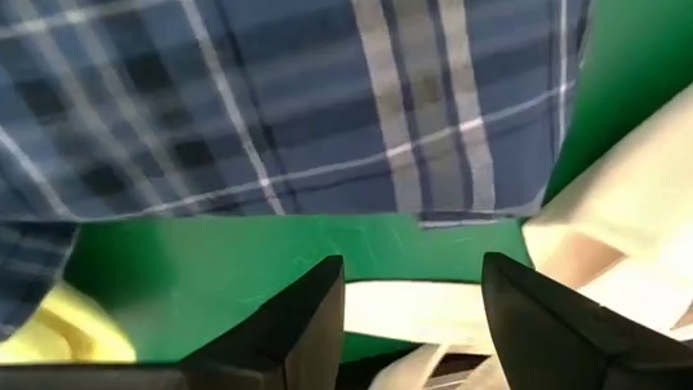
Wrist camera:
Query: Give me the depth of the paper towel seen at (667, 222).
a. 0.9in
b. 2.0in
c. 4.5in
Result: c
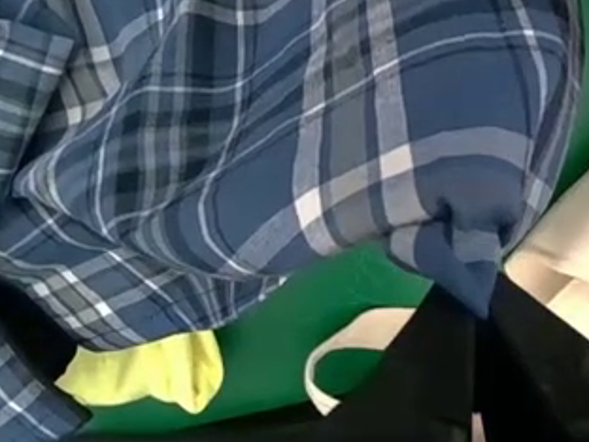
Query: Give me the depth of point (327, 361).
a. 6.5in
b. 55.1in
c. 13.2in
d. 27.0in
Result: c
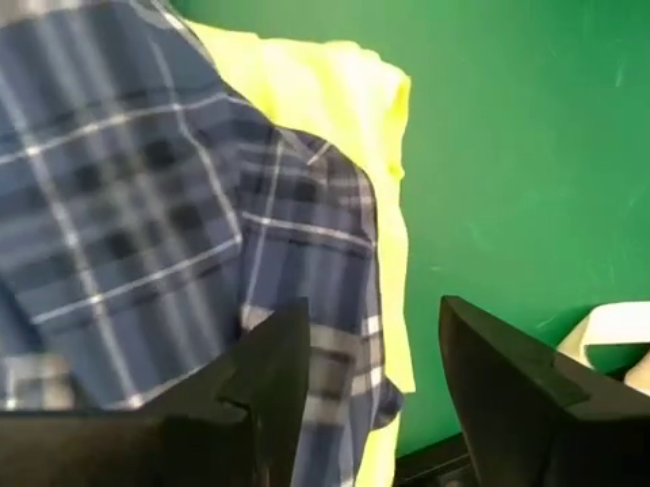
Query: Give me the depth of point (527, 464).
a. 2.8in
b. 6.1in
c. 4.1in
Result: a
